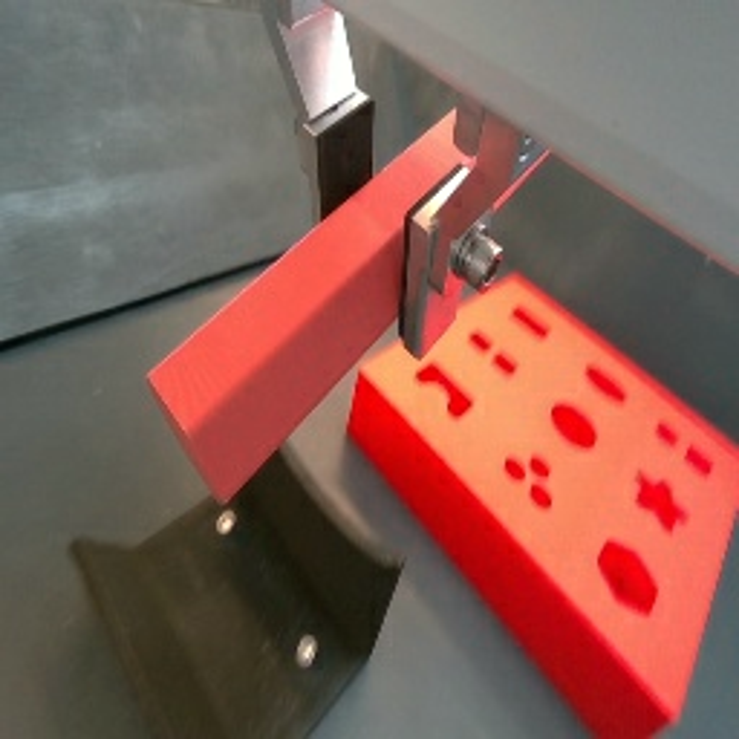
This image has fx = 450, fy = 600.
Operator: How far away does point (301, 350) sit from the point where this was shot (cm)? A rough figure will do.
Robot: 11 centimetres.
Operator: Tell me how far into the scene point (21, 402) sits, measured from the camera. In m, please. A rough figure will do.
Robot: I'd say 0.30 metres.
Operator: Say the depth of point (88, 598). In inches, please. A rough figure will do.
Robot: That's 9 inches.
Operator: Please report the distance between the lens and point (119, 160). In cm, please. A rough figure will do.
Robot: Somewhere near 38 centimetres.
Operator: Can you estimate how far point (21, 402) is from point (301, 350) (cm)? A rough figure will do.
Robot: Estimated: 29 centimetres.
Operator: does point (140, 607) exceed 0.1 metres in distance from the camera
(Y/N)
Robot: Y
